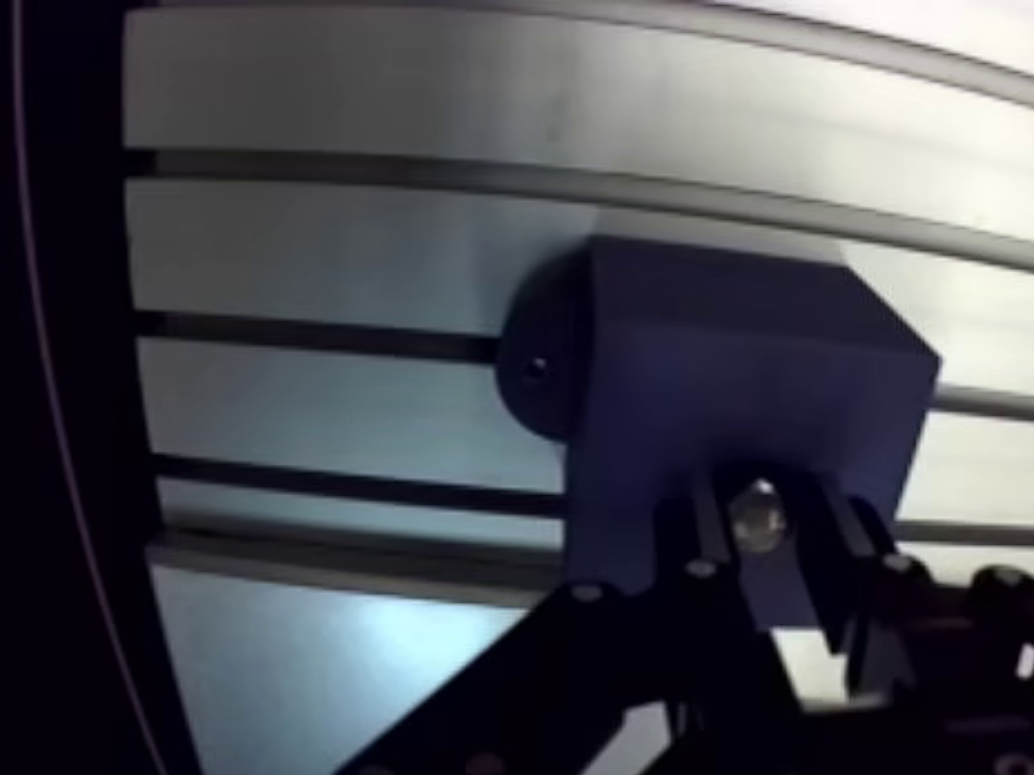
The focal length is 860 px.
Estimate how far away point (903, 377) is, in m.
0.173
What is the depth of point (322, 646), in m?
0.274
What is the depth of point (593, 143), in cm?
21.7
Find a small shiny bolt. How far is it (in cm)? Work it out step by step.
Location: (758, 517)
Edges: (748, 486), (765, 553)
Size in pixels = √((765 − 748)² + (553 − 486)²) = 69 px
Physical size ≈ 1.5 cm
Depth = focal length × physical size ÷ size in pixels = 860 × 1.5 ÷ 69 = 18.7 cm
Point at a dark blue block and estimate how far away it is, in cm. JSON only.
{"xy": [743, 379], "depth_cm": 17.2}
